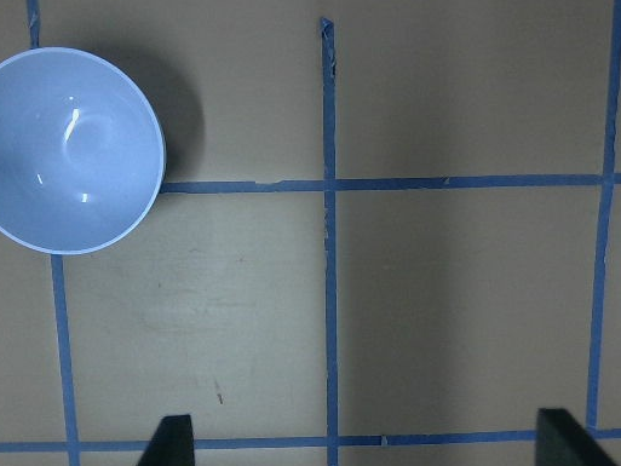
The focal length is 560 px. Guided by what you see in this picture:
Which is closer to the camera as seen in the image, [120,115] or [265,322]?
[120,115]

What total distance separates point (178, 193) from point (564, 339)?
36.9 centimetres

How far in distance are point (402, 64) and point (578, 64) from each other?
14.8 centimetres

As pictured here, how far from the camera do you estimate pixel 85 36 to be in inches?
18.26

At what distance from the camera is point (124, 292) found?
501mm

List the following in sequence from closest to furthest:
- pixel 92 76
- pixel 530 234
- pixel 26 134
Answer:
pixel 92 76 → pixel 26 134 → pixel 530 234

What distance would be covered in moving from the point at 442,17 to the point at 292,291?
0.870 feet

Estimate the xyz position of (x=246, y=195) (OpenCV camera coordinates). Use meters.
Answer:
(-0.056, -0.033, 0.486)

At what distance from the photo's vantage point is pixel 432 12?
460 mm

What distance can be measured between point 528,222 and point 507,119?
9.2cm

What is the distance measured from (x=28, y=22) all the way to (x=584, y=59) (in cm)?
46.3

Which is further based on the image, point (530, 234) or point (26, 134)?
point (530, 234)

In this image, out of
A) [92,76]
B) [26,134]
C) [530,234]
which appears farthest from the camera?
[530,234]

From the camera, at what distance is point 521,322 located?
50.5 cm

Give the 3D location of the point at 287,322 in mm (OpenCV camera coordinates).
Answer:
(-21, 80, 506)

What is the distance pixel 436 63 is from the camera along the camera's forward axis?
1.533 feet

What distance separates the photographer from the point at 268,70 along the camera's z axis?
46.8 cm

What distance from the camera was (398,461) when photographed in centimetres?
52.8

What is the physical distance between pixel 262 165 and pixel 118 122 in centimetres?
12.3

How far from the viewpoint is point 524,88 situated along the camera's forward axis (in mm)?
471

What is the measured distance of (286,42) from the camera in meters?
0.464

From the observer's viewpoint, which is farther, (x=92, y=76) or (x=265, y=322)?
(x=265, y=322)

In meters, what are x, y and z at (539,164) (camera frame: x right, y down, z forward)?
(0.197, -0.060, 0.482)
